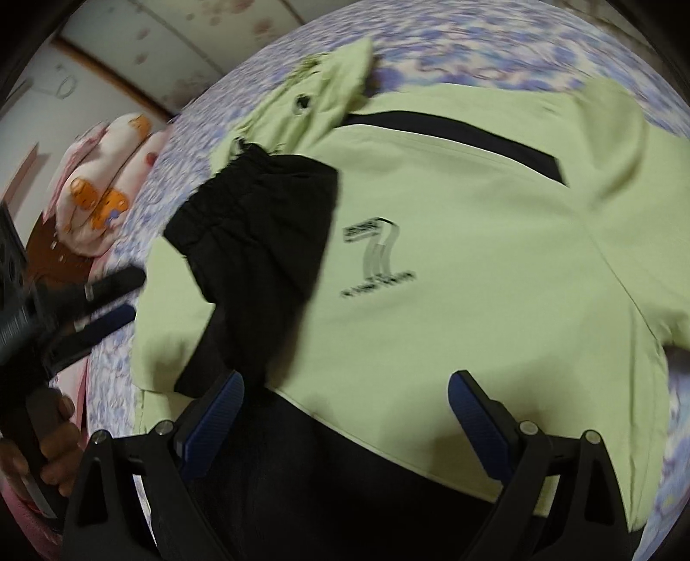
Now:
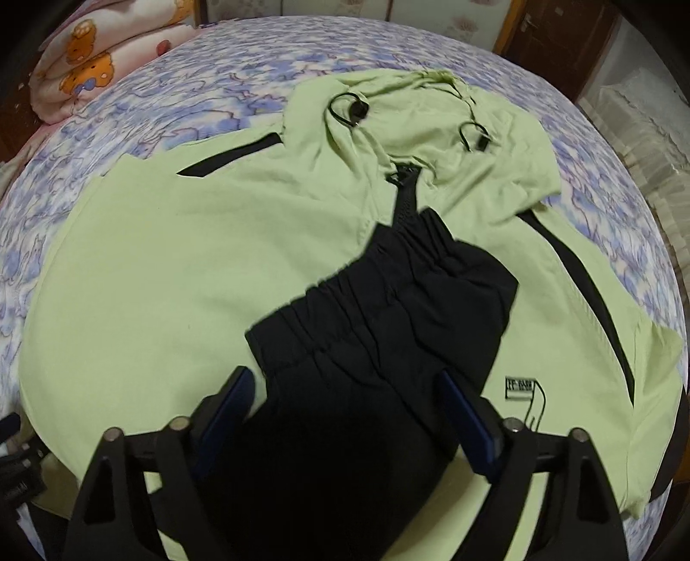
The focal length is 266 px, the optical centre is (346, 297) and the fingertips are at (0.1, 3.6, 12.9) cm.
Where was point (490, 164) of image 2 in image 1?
[306, 115]
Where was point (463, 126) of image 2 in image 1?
[296, 101]
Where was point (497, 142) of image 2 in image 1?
[313, 95]
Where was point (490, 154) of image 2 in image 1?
[308, 107]
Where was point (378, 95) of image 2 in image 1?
[259, 120]
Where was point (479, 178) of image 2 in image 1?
[304, 128]
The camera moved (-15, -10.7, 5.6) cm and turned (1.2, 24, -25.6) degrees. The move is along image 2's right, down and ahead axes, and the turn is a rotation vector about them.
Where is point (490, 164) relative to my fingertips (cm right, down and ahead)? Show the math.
Same point in image 1: (306, 115)
Lens distortion: too large to triangulate
Depth ~ 16.0 cm
Right of the camera ~ 10.8 cm
Down from the camera ~ -10.0 cm
From the fingertips = (right, down, depth) - fingertips = (10.8, -10.0, 16.0) - (0.1, 3.6, 12.9) = (10.7, -13.6, 3.1) cm
Between the fingers? no
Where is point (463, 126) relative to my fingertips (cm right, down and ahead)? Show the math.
Same point in image 1: (296, 101)
Lens distortion: too large to triangulate
Depth ~ 17.4 cm
Right of the camera ~ 10.0 cm
Down from the camera ~ -14.5 cm
From the fingertips = (right, down, depth) - fingertips = (10.0, -14.5, 17.4) - (0.1, 3.6, 12.9) = (9.9, -18.1, 4.5) cm
Between the fingers? no
